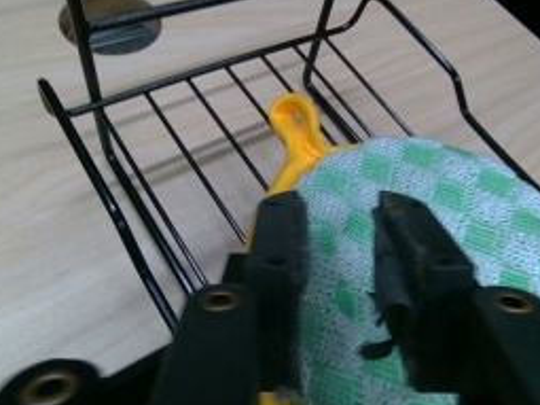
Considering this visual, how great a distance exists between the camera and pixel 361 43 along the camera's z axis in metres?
0.267

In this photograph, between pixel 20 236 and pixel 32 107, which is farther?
pixel 32 107

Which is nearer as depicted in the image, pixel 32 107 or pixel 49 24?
pixel 32 107

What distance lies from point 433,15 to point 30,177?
25.3 cm

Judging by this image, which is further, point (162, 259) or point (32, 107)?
point (32, 107)

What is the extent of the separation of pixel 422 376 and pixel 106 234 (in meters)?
0.141

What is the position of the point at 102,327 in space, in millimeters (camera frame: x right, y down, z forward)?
(-58, 44, 164)

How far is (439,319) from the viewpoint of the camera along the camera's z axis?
0.237 ft

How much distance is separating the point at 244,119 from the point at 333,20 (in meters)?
0.099

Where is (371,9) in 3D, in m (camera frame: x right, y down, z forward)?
(0.064, -0.121, 0.286)

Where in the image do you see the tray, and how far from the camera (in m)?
(115, 208), 0.126 m

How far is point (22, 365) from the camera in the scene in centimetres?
15.4

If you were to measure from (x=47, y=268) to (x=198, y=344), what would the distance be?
5.18 inches

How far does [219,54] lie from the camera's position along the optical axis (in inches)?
9.61

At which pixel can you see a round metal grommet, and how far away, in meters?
[132, 39], 0.240 meters

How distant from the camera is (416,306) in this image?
7.5 centimetres

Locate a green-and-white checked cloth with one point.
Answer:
(483,219)

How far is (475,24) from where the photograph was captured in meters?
0.298

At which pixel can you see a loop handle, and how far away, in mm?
(299, 130), 163 mm

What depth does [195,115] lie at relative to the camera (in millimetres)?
220

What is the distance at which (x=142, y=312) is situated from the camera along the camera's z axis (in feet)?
0.554
